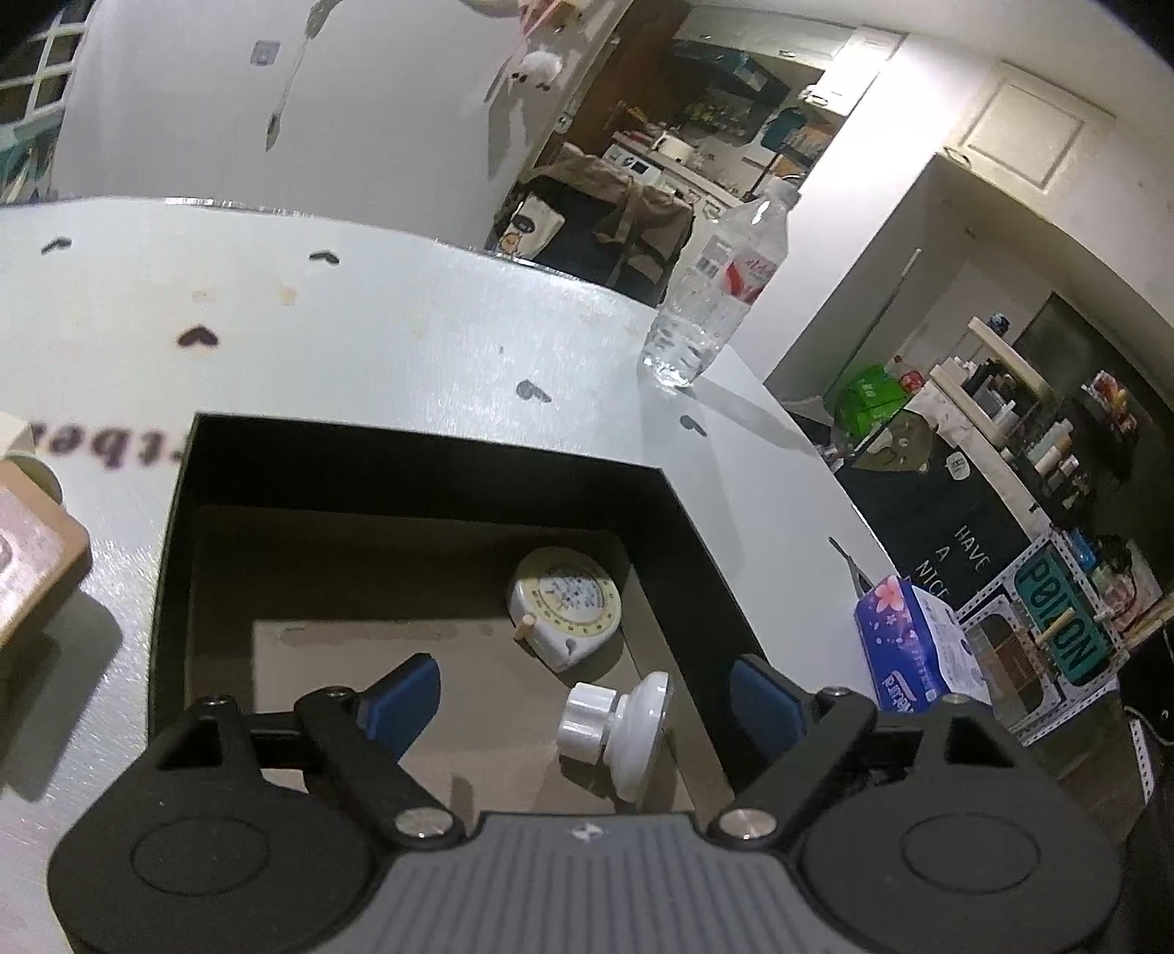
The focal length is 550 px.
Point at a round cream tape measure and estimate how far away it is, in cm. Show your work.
Pixel: (566, 606)
Endpoints: (518, 563), (601, 646)
Size in pixels = sqrt((601 - 518)**2 + (646 - 563)**2) = 117 px
True size ~ 5.0 cm
Distance from the camera = focal length * true size / size in pixels = 550 * 5.0 / 117 = 23.5 cm
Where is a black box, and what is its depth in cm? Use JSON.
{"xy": [412, 442], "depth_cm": 18.7}
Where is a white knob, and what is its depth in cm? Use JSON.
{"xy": [617, 723], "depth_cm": 18.2}
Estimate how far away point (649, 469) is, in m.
0.24
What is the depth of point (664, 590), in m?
0.24
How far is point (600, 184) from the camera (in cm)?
104.9
